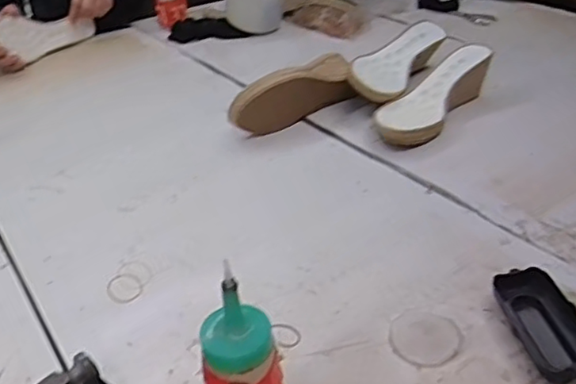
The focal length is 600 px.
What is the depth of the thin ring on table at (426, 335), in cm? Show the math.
Opposite edges: (388, 337), (463, 337)
Actual size ≈ 6.6 cm
Size in the image = 463 - 388 = 75 px
Distance = focal length × actual size / size in the image = 600 × 6.6 / 75 = 52.8 cm
